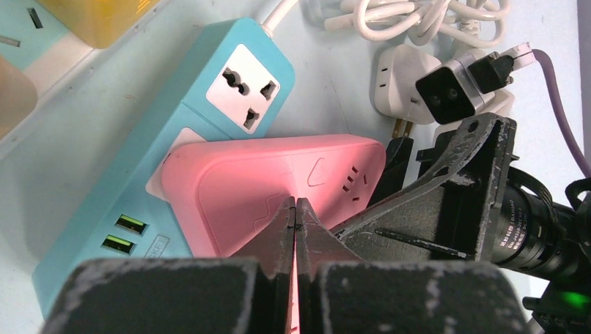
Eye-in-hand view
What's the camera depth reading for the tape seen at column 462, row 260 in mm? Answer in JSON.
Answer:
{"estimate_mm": null}
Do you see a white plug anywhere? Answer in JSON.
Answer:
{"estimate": true}
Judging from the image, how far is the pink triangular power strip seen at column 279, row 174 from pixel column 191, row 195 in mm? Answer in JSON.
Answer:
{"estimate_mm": 41}
